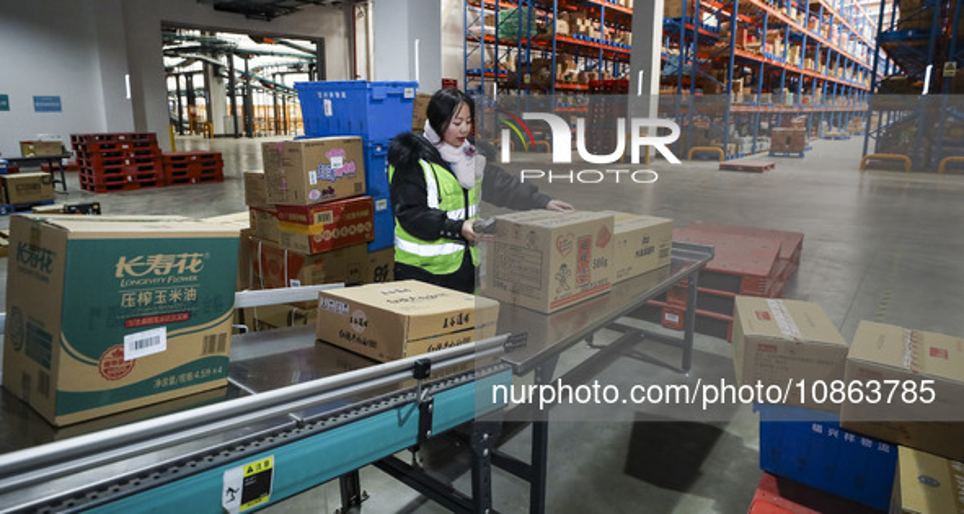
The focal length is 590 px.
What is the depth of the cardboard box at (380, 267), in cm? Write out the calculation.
Opposite edges: (380, 249), (380, 282)
True size ≈ 23.0 cm
Size in the image = 282 - 249 = 33 px
Depth = focal length * true size / size in the image = 590 * 23.0 / 33 = 411.2 cm
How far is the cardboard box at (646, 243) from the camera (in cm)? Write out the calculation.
Opposite edges: (619, 212), (619, 282)
True size ≈ 30.7 cm
Size in the image = 282 - 212 = 70 px
Depth = focal length * true size / size in the image = 590 * 30.7 / 70 = 258.8 cm
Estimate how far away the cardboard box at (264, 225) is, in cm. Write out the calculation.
Opposite edges: (272, 207), (272, 241)
True size ≈ 22.9 cm
Size in the image = 241 - 207 = 34 px
Depth = focal length * true size / size in the image = 590 * 22.9 / 34 = 397.4 cm
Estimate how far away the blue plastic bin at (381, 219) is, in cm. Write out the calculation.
Opposite edges: (385, 194), (380, 249)
True size ≈ 38.3 cm
Size in the image = sqrt((385 - 380)^2 + (249 - 194)^2) = 55 px
Depth = focal length * true size / size in the image = 590 * 38.3 / 55 = 410.9 cm
